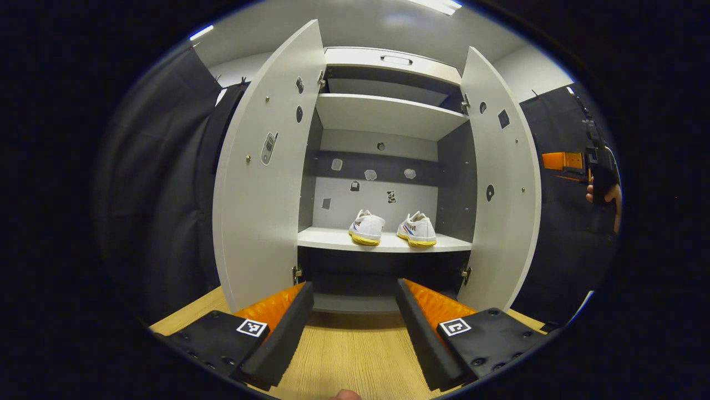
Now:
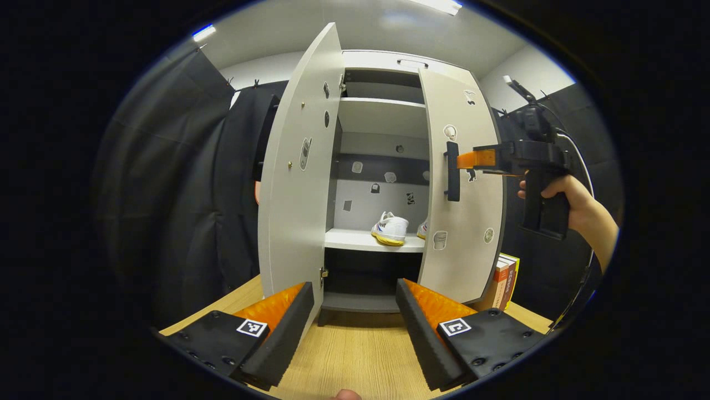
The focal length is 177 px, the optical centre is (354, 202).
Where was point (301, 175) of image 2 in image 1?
[263, 170]
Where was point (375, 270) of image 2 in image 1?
[355, 270]
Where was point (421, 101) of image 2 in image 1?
[404, 97]
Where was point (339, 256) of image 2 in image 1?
[318, 256]
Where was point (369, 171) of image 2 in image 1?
[349, 169]
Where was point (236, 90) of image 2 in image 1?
[223, 87]
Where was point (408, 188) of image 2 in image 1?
[389, 186]
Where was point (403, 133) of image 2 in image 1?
[386, 130]
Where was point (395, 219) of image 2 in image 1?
[370, 217]
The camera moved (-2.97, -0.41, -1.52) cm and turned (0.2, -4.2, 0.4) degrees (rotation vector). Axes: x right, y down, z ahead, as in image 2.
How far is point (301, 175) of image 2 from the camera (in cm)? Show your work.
In image 1: (263, 170)
Lens distortion: too large to triangulate
Estimated depth ≈ 22.9 cm
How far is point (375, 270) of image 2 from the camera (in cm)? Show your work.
In image 1: (355, 270)
Lens distortion: too large to triangulate
Estimated depth ≈ 65.9 cm
